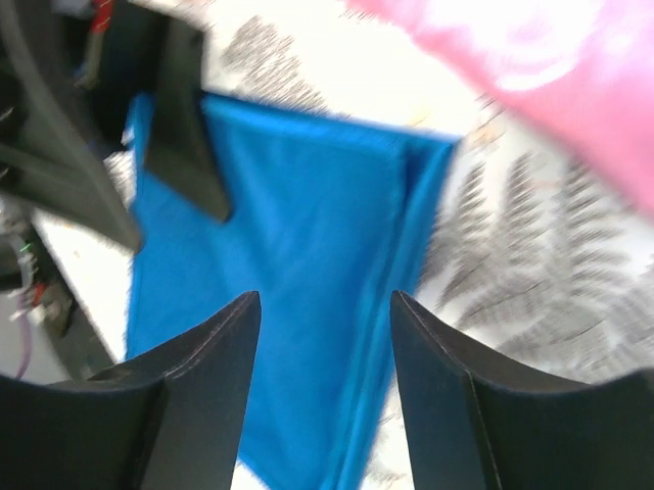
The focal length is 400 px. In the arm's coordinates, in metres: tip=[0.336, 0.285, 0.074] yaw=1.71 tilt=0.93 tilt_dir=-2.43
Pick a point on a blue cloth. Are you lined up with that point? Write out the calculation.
Blue cloth: at (328, 232)
Spot straight below the gripper: (380, 281)
Gap right in the picture ≈ -0.036 m
Gap up in the picture ≈ 0.020 m
Picture right, in the arm's axes = (cos(yaw), sin(yaw)) = (cos(1.71), sin(1.71)) = (-0.139, 0.990)
Picture up, in the arm's axes = (-sin(yaw), cos(yaw)) = (-0.990, -0.139)
Move = gap right × picture right + gap up × picture up = -0.036 × (-0.139, 0.990) + 0.020 × (-0.990, -0.139) = (-0.015, -0.038) m
New position = tip + move = (0.336, 0.285) + (-0.015, -0.038) = (0.321, 0.247) m
Length of the move = √((-0.015)² + (-0.038)²) = 0.041 m
Lined up (within 0.02 m)? 0.041 ≥ 0.02, so no
